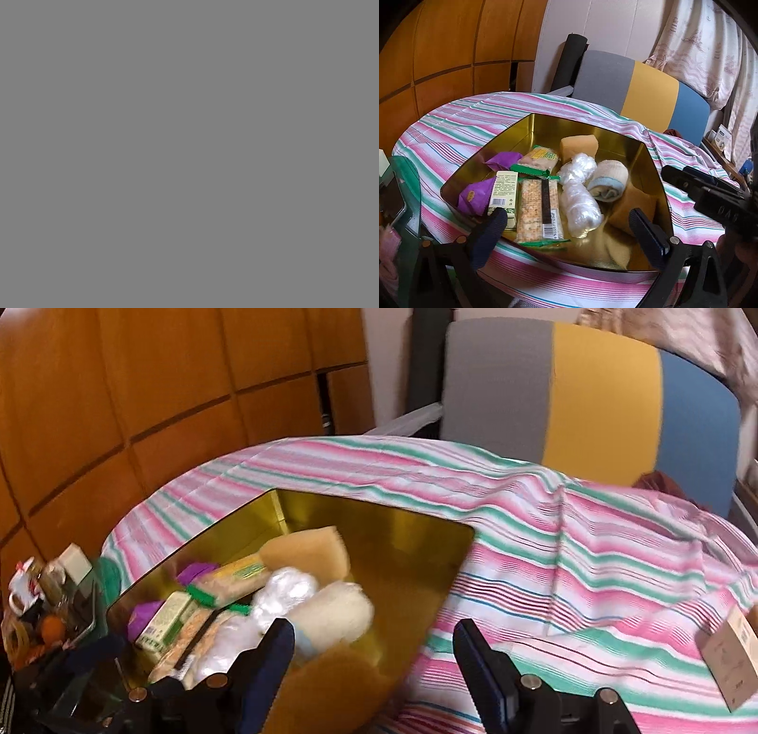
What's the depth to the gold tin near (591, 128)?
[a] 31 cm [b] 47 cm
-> a
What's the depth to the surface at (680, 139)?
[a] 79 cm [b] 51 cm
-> b
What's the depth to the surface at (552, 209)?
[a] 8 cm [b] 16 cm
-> b
